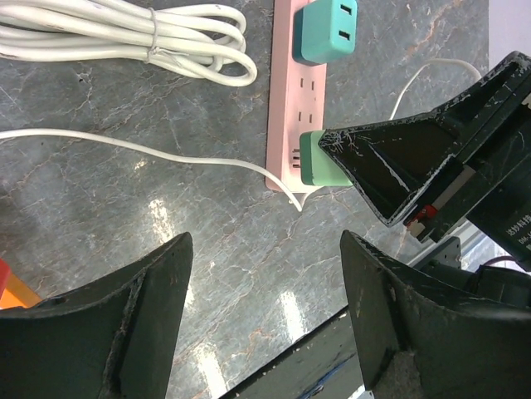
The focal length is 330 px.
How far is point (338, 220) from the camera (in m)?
0.360
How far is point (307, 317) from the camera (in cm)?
34.8
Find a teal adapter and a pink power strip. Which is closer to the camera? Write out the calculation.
Teal adapter: at (325, 22), depth: about 23.0 cm
Pink power strip: at (297, 83), depth: about 26.9 cm
Depths: 23.0 < 26.9
Closer to the camera: teal adapter
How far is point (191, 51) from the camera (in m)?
0.211
